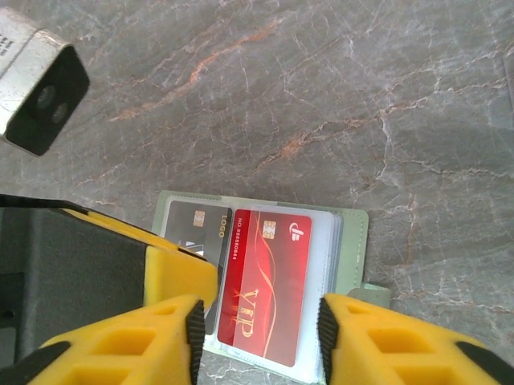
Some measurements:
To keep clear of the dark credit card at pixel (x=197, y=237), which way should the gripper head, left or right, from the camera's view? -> right
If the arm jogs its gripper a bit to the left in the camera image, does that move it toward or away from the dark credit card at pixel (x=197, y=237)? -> toward
